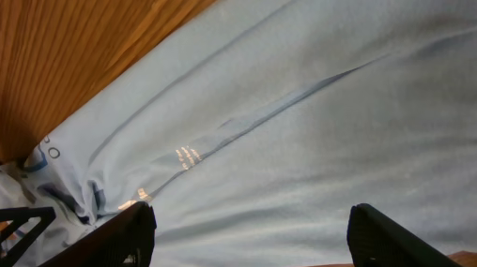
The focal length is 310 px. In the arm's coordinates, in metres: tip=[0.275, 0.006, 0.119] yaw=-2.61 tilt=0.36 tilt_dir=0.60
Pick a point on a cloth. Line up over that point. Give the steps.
Cloth: at (348, 91)
Where the gripper would land: (319, 81)
Error right in the picture ≈ 0.020 m
Error up in the picture ≈ -0.004 m
Picture right, in the arm's axes = (cos(yaw), sin(yaw)) = (cos(-2.61), sin(-2.61)) = (-0.862, -0.507)
Picture up, in the arm's axes = (-sin(yaw), cos(yaw)) = (0.507, -0.862)
Move = error right × picture right + error up × picture up = 0.020 × (-0.862, -0.507) + (-0.004) × (0.507, -0.862) = (-0.019, -0.007) m
Goal = tip + move = (0.275, 0.006) + (-0.019, -0.007) = (0.256, -0.001) m
Length of the move = √((-0.019)² + (-0.007)²) = 0.02025 m
Lined up before moving (within 0.02 m)? 0.02025 ≥ 0.02, so no
